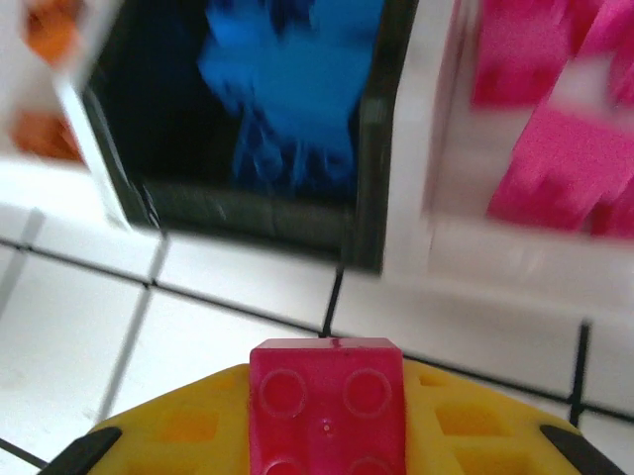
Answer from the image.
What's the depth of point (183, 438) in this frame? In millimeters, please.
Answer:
63 millimeters.
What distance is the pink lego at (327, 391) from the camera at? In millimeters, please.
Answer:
78 millimeters.
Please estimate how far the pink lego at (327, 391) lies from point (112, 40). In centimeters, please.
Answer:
15.6 centimeters.
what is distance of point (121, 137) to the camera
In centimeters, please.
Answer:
16.5 centimeters.
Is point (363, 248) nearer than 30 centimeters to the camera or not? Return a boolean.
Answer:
True
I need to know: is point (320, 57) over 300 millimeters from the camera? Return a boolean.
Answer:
False
